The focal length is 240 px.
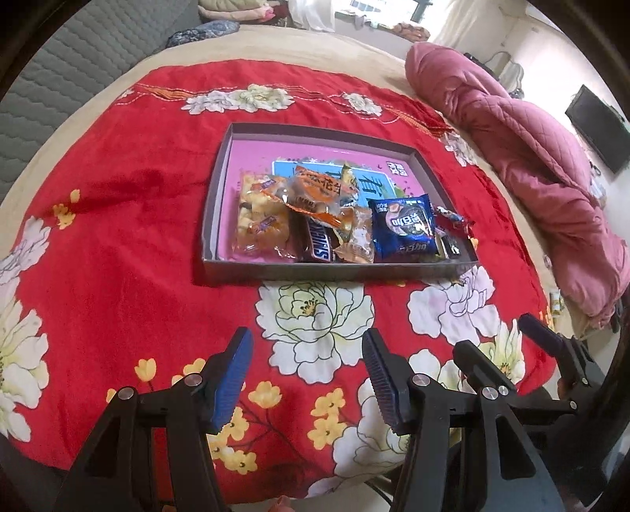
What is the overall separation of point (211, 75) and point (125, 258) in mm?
485

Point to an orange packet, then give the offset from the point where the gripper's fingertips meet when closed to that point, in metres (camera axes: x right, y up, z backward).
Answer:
[319, 193], offset (0.008, 0.102, -0.076)

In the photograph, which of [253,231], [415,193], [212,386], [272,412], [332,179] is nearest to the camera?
[212,386]

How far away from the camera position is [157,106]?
30.7cm

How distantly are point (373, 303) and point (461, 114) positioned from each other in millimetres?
793

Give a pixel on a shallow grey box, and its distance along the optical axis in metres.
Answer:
(334, 272), 0.211 metres

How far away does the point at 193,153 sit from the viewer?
0.26 m

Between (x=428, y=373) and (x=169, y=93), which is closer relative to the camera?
(x=428, y=373)

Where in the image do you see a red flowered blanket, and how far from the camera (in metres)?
(118, 237), 0.191 metres

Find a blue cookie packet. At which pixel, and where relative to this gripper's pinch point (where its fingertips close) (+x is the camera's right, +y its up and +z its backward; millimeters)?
(406, 230), offset (94, 73, -92)

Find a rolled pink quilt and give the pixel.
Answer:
(531, 168)

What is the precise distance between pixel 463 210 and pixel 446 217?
119mm

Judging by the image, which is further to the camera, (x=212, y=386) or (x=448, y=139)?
(x=448, y=139)

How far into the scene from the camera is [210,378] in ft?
0.26

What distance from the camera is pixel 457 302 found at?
0.822 feet

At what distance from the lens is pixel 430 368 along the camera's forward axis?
0.663 feet

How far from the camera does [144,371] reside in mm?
141

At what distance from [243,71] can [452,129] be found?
52.2cm

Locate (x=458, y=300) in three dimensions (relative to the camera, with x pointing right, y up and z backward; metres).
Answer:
(0.178, -0.037, -0.251)

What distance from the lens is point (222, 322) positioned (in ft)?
0.60

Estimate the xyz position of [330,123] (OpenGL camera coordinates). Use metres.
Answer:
(0.035, 0.253, -0.366)

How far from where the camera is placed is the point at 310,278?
0.22 metres
